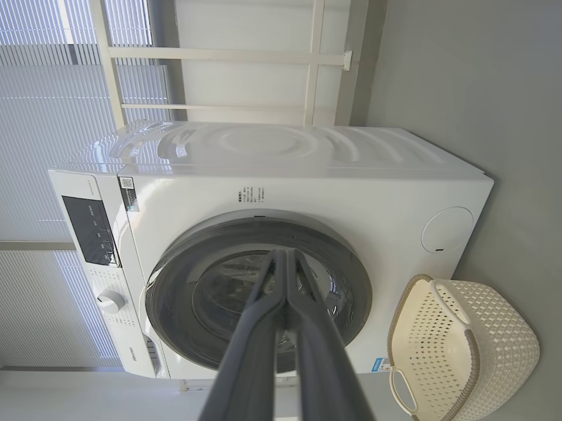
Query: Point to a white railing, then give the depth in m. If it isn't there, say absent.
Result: (230,55), 0.972 metres
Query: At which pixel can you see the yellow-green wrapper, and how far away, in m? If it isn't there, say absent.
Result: absent
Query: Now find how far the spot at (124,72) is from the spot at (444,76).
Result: It's about 1.057 metres.
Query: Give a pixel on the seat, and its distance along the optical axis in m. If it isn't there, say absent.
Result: absent
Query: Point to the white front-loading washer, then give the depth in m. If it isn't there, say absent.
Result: (312,180), 0.462 metres
